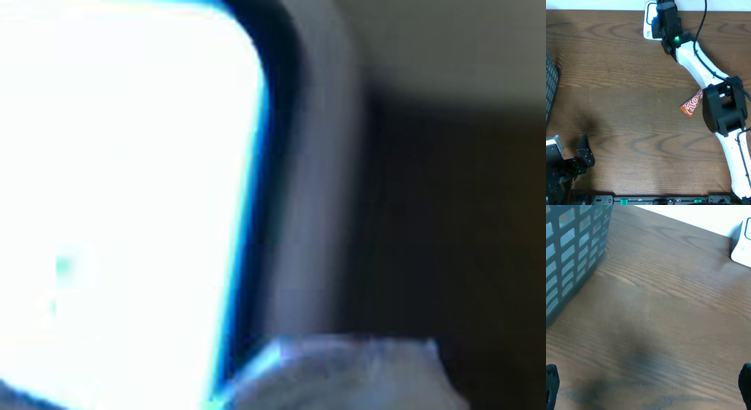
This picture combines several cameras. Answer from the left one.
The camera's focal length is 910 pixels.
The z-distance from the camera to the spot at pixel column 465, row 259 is 20.9 cm.
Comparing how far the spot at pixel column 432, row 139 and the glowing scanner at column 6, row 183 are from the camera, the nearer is the glowing scanner at column 6, row 183.
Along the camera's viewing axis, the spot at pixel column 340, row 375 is 7.7 cm out.
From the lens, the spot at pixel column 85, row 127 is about 11.8 cm away.
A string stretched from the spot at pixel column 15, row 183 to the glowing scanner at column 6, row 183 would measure 0.1 cm.
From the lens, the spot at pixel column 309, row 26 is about 12.5 cm away.
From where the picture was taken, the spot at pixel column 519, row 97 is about 23.0 cm away.
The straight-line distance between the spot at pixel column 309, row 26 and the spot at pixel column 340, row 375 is 6.1 cm.
